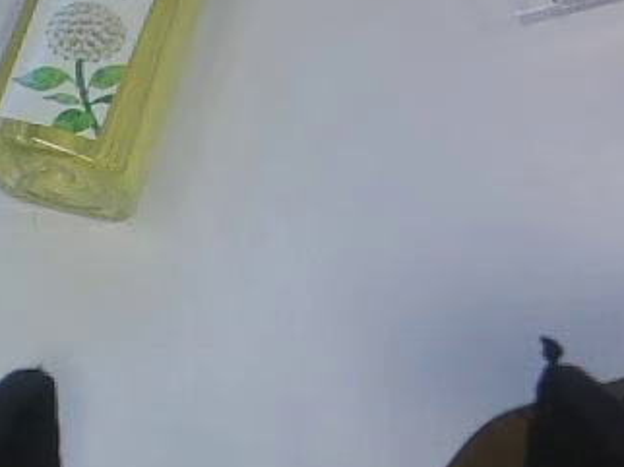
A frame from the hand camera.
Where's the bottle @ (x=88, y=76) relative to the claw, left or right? It's left for the bottle.
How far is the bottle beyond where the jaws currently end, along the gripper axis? The bottle: 23.3 cm.
